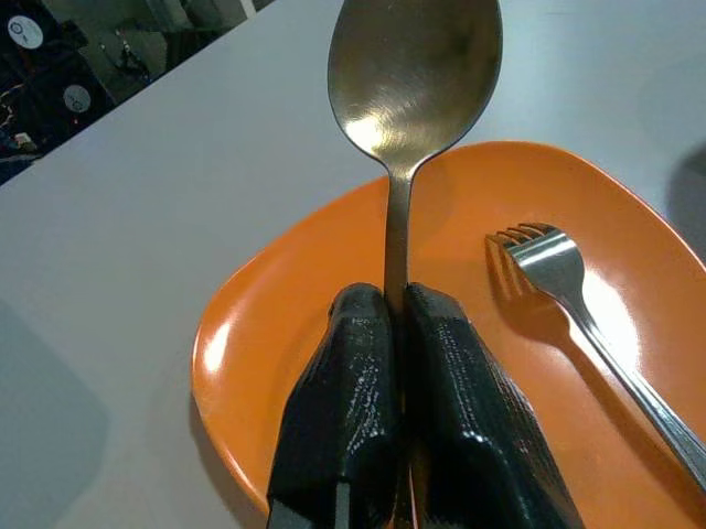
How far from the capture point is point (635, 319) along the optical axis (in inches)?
6.84

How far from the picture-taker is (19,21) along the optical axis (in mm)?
736

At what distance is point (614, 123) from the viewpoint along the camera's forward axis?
0.253 metres

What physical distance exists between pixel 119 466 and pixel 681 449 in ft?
0.740

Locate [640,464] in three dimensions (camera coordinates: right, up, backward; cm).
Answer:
(9.2, -6.4, -14.4)

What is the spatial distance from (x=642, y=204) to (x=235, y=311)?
0.197 m

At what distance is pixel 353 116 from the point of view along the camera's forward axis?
0.392ft

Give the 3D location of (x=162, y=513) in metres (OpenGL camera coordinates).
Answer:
(-0.083, -0.103, -0.183)

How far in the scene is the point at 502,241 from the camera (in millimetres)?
208

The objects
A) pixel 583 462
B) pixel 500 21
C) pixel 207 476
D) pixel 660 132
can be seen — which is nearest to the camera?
pixel 500 21

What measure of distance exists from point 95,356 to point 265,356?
0.121 m

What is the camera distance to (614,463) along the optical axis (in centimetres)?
14.6

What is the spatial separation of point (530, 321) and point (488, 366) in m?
0.130

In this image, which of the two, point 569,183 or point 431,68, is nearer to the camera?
point 431,68

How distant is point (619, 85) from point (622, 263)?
0.153 meters

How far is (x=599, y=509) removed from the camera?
0.140 meters

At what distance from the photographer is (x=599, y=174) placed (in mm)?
212

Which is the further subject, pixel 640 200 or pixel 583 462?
pixel 640 200

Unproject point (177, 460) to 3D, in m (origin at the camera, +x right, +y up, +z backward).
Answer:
(-0.082, -0.086, -0.196)

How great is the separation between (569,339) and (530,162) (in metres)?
0.099

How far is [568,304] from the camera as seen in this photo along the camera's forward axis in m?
0.173

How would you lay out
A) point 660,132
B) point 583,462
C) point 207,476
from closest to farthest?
point 583,462 → point 207,476 → point 660,132

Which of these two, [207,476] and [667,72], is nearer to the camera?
[207,476]
